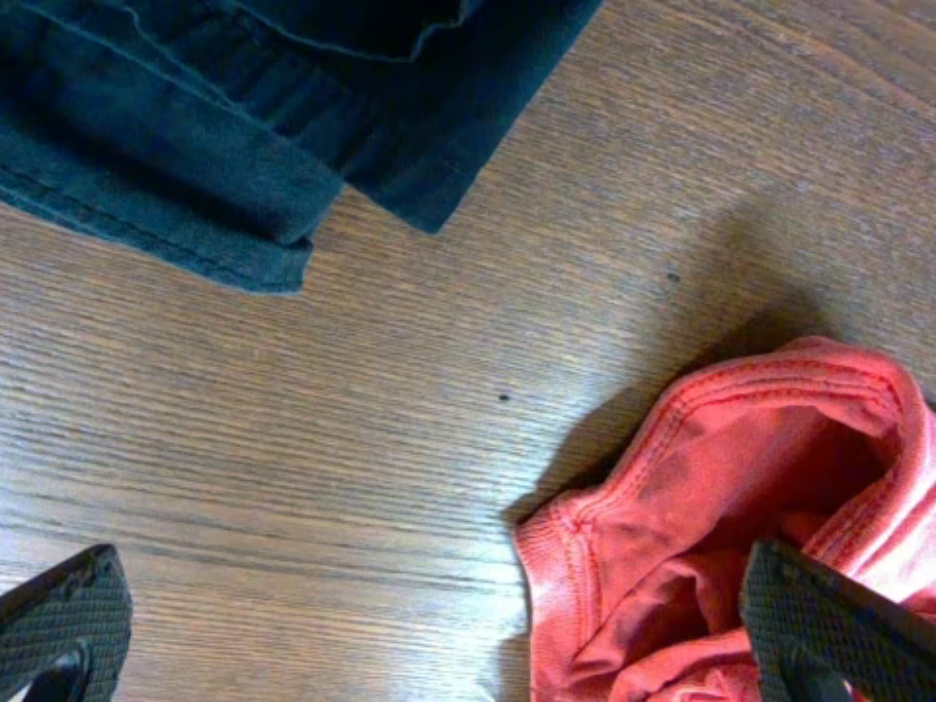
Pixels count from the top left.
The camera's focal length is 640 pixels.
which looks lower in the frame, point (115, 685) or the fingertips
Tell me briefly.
In the frame, point (115, 685) appears lower than the fingertips.
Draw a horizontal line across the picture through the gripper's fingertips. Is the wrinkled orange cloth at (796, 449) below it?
No.
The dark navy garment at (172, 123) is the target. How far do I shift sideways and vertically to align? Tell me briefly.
Just 1.7 in to the left and 2.4 in up.
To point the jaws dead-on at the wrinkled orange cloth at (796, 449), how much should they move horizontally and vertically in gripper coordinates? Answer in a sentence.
Aligning the claw with the wrinkled orange cloth at (796, 449) in the end effector's frame takes 3.8 in to the right and 1.1 in down.
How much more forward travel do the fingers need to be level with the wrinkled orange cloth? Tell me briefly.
2.8 in ahead.
